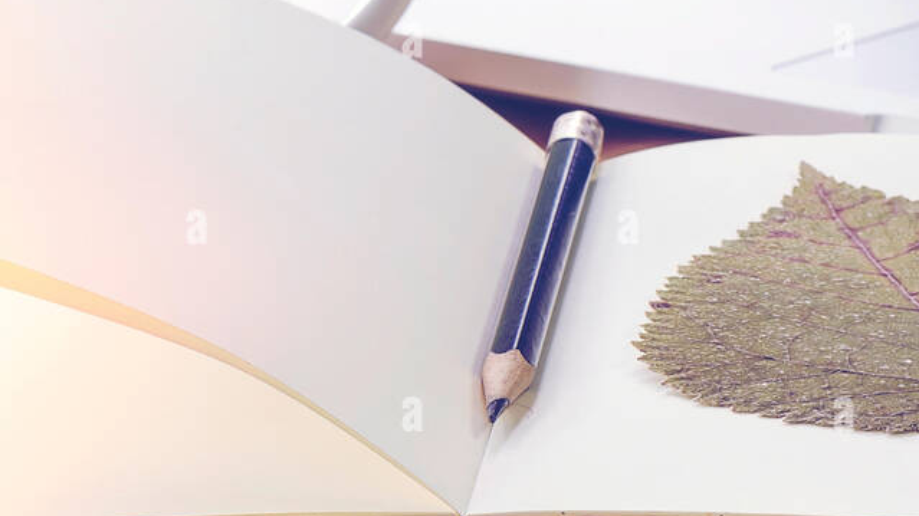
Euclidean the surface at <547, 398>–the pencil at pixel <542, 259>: 38 mm
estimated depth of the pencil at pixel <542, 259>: 595 mm
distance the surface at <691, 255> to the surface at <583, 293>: 26 mm
